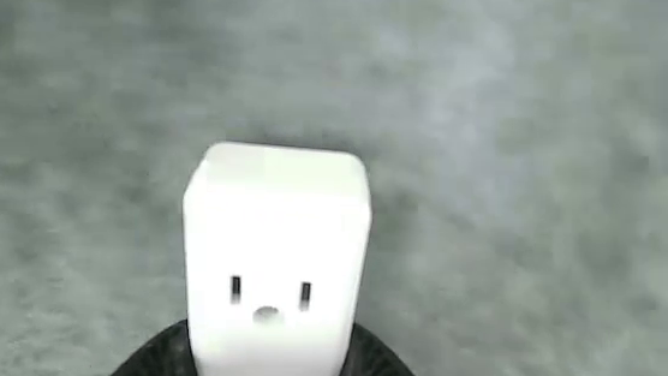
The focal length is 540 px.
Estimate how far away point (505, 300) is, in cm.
12.2
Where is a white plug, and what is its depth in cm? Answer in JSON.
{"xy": [279, 216], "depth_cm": 9.0}
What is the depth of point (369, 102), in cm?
10.4
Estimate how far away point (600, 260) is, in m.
0.12
